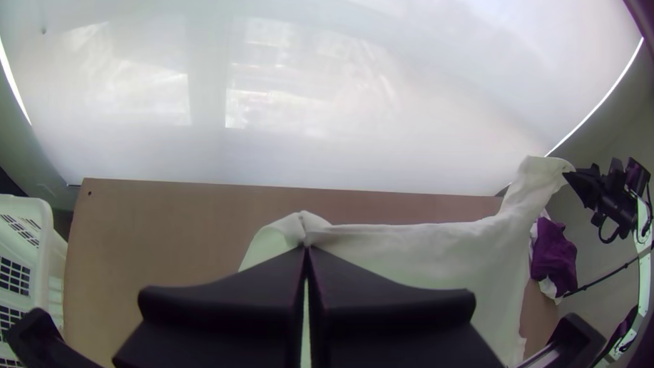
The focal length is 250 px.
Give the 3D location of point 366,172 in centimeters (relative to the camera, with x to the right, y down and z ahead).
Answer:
(12.5, -3.7, 76.4)

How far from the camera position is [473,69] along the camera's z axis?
0.466m

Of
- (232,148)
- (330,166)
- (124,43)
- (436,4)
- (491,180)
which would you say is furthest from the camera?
(491,180)

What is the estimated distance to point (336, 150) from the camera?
663 mm

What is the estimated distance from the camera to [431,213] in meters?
0.433

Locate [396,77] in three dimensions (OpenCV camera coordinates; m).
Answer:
(0.154, -0.232, 0.488)

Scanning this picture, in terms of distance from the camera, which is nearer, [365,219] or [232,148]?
[365,219]

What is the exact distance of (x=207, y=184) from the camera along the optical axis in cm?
31.8

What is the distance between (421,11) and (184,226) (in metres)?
0.525

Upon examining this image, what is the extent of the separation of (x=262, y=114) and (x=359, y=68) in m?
0.232

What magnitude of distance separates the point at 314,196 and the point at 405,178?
0.544 meters

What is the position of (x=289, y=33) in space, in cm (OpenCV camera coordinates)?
(-6.0, -26.1, 36.4)

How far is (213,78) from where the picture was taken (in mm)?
407

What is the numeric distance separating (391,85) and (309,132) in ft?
0.748

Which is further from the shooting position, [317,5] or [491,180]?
[491,180]

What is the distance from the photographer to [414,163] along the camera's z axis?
2.508 ft

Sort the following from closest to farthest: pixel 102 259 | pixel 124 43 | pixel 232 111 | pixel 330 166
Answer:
pixel 102 259 < pixel 124 43 < pixel 232 111 < pixel 330 166

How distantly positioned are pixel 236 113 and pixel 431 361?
54.6 centimetres

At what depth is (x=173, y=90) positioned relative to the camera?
15.63 inches

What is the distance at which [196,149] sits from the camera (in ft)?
1.820

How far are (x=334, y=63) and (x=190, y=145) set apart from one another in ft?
1.290

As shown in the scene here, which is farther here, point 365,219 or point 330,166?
point 330,166

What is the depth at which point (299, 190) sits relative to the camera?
365 mm
